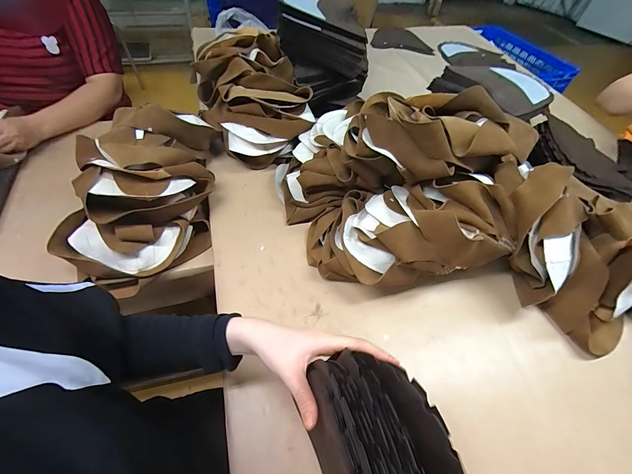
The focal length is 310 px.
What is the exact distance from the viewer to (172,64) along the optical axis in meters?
1.93

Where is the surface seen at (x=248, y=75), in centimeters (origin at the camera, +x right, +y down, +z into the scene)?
(-14.0, -33.3, 63.6)

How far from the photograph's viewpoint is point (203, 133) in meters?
0.63

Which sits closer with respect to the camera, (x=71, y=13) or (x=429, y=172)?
(x=429, y=172)

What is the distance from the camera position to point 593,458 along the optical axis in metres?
0.41

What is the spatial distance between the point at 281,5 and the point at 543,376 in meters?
0.91

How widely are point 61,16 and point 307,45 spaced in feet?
1.86

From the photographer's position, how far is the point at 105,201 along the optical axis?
1.627 ft

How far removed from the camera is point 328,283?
53.9 cm

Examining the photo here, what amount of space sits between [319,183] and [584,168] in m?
0.60

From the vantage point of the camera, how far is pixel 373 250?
509 millimetres

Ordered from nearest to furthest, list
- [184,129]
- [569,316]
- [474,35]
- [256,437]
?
1. [256,437]
2. [569,316]
3. [184,129]
4. [474,35]

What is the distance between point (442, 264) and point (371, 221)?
5.29 inches

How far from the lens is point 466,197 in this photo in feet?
1.59

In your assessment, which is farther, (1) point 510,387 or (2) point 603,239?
(2) point 603,239

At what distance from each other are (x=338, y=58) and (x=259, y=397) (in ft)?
2.30

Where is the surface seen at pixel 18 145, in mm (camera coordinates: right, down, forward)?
(-640, -197, 662)

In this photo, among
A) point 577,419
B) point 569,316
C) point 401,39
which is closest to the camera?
point 577,419

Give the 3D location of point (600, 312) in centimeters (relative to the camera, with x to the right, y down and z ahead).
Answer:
(47.9, 12.7, 51.8)

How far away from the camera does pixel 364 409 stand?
0.741 ft

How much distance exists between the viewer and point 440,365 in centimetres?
46.4

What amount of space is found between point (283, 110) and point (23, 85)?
2.118 feet

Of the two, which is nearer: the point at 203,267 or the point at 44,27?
the point at 203,267
